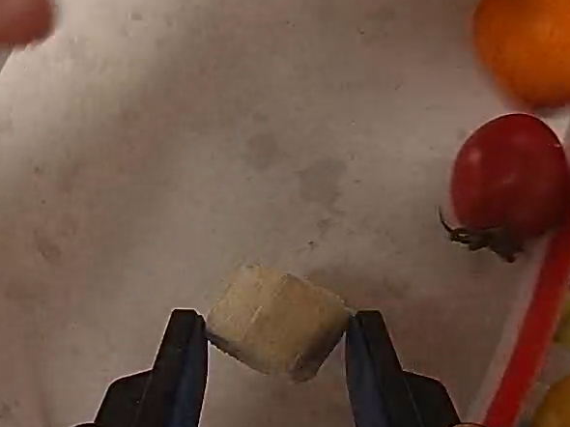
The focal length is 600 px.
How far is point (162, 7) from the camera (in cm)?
19.8
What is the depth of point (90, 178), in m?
0.184
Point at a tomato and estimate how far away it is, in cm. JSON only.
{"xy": [510, 179], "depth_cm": 12.8}
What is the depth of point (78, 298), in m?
0.171
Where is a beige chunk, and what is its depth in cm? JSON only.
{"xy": [280, 323], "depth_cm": 11.1}
